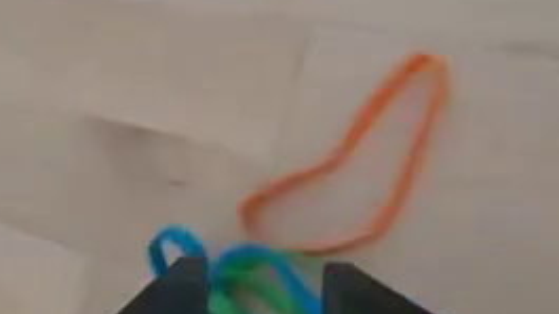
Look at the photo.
[request] In this image, which is closer: the spot at (534, 190) or the spot at (125, 87)?
[reply] the spot at (534, 190)
[request] Give me the range from the camera to the spot at (104, 237). Use inches.
[reply] 9.0 inches
[request] Camera distance of the spot at (545, 7)? Use inches.
[reply] 8.3 inches
[request] Now find how far the spot at (416, 70) is from the spot at (104, 237). Use inches.
[reply] 4.6 inches
[request] dist the spot at (534, 190) to the spot at (545, 7)? Use inches.
[reply] 2.2 inches
